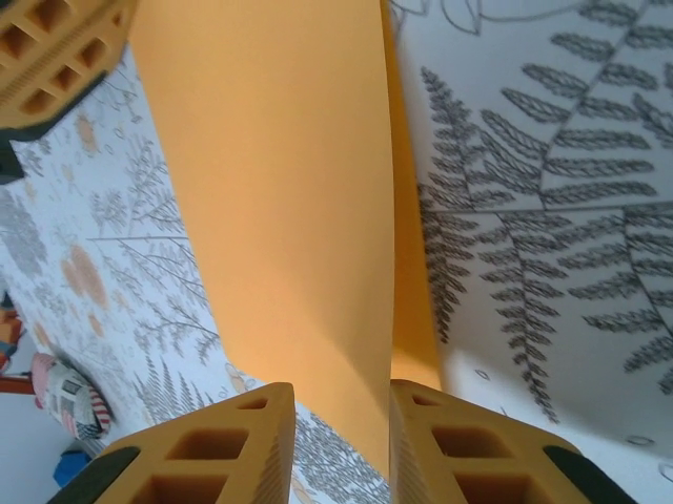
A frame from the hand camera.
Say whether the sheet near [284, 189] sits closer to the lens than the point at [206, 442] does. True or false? False
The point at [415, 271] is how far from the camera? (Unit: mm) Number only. 98
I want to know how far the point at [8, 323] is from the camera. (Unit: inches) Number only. 23.3
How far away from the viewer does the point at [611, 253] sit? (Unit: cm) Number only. 7.0
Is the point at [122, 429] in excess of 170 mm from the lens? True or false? True
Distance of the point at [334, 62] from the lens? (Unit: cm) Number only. 9.0
